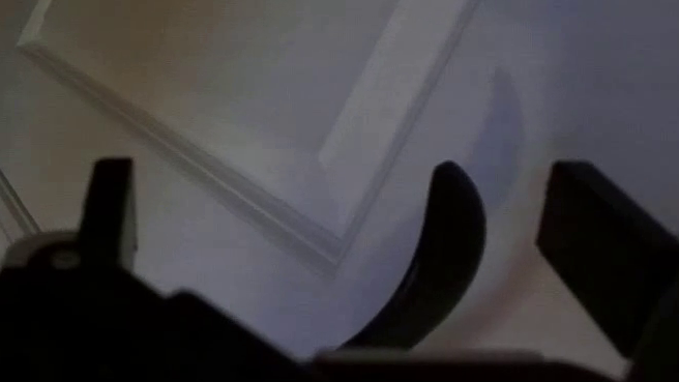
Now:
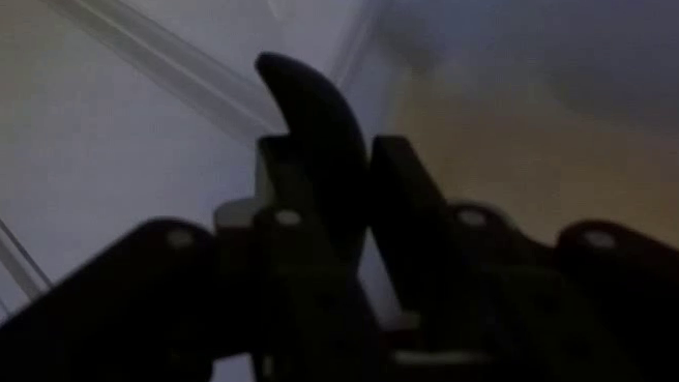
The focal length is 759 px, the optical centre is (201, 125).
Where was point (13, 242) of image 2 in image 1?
hidden
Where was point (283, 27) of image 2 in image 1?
[327, 175]
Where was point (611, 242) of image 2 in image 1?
on the gripper
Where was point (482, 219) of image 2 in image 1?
on the gripper
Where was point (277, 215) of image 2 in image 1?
on the gripper
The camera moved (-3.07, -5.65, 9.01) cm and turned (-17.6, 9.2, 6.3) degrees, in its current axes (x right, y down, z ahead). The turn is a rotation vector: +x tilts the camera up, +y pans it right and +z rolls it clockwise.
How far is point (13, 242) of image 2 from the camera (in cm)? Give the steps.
Same point in image 1: hidden, so can't triangulate
Estimated depth ≈ 36.0 cm
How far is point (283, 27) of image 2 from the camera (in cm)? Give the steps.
Same point in image 1: (327, 175)
Lens distortion: small
Corrected for the turn = (327, 175) rotated by (17.6, -9.2, -6.3) degrees = (197, -69)
Parallax in y = -69 - 27 = -96 px
Pixels from centre = -69 - 125 = -194 px
Depth = (focal length × move down - pixels from centre × move ahead) / parallax = (759 × (-5.65) - (-194) × 9.01) / (-96) = (-4288.35 - (-1747.94)) / (-96) = -2540.41 / (-96) = 26.5 cm
